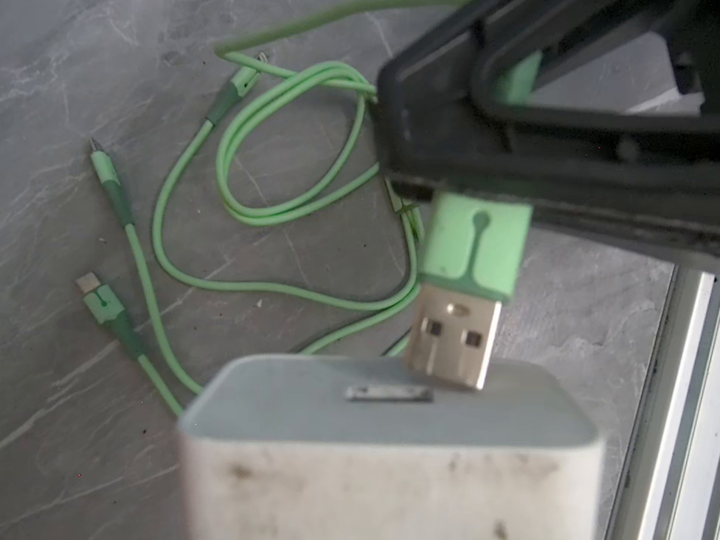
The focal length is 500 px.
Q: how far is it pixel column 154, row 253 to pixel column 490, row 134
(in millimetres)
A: I get 186 millimetres.
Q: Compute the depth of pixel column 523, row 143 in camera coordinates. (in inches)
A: Approximately 2.7 inches.
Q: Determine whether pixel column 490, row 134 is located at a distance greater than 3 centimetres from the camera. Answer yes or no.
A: Yes.
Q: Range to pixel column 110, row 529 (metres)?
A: About 0.202 metres from the camera.
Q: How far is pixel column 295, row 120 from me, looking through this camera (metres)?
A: Pixel column 295, row 120 sits about 0.242 metres away.
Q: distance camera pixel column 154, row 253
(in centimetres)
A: Roughly 22.0 centimetres.
